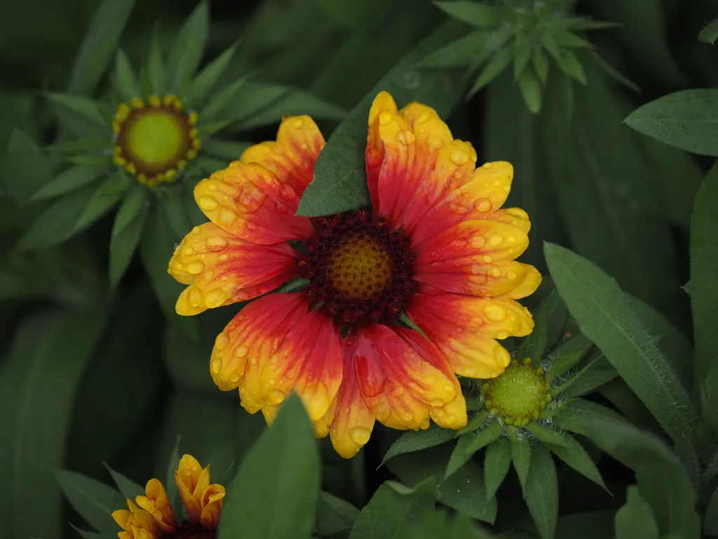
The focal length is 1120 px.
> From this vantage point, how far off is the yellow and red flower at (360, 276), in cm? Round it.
The depth is 22 cm.
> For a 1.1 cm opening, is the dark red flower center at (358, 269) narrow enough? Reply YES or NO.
NO
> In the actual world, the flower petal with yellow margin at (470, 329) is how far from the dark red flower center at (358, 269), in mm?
It's about 28 mm.
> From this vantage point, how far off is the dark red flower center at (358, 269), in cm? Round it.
Close to 22 cm.
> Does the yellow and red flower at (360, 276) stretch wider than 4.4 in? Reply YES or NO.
NO
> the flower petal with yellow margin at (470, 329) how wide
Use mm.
Something like 15 mm.
